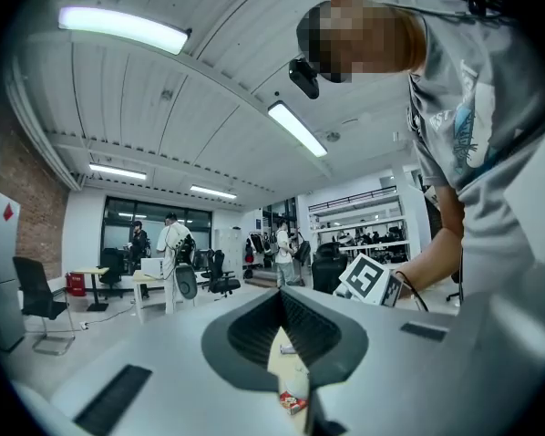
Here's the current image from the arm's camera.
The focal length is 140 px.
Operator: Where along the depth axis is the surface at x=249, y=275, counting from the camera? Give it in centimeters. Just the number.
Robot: 502.9
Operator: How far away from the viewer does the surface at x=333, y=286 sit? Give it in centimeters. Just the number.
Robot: 129.3
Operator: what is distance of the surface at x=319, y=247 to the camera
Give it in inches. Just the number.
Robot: 53.3
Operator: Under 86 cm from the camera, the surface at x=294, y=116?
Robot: no
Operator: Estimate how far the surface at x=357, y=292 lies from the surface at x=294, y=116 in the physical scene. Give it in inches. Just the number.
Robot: 68.2
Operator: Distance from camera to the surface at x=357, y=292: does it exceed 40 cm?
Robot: no
